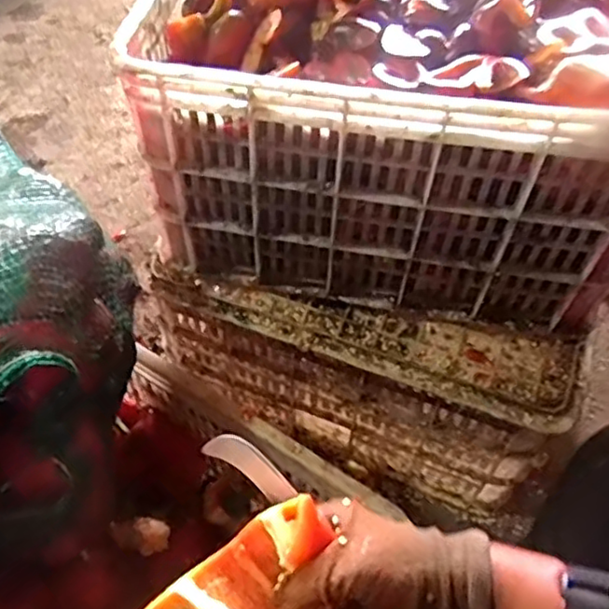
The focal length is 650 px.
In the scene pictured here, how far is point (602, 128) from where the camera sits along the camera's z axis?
51.5 cm

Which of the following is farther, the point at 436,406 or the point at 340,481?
the point at 436,406

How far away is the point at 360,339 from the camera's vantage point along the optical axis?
29.14 inches

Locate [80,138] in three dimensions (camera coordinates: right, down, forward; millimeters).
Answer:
(-491, -362, 1366)

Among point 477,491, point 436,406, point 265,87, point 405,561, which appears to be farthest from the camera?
point 477,491

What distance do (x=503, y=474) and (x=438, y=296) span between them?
0.817ft

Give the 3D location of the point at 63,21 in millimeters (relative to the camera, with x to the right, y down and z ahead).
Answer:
(-637, -744, 1648)

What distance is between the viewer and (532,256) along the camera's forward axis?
2.152 ft

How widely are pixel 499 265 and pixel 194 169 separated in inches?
12.55

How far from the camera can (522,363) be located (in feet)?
2.42

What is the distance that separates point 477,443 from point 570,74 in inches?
16.23

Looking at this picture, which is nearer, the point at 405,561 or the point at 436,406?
the point at 405,561

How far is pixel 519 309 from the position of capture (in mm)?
733

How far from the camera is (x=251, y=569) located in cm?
38.2

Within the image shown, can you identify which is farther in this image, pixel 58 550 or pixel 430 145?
pixel 58 550

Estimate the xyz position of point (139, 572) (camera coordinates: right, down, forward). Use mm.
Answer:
(-183, 295, 692)

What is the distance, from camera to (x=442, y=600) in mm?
374

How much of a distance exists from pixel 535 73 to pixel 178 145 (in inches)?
12.69

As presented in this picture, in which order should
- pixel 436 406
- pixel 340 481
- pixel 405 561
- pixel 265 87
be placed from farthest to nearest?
pixel 436 406
pixel 340 481
pixel 265 87
pixel 405 561

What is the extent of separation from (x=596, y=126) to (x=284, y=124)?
0.24 metres

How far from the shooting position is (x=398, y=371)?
0.72 meters

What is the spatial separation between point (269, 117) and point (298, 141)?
1.43 inches

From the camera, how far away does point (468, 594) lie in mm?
370
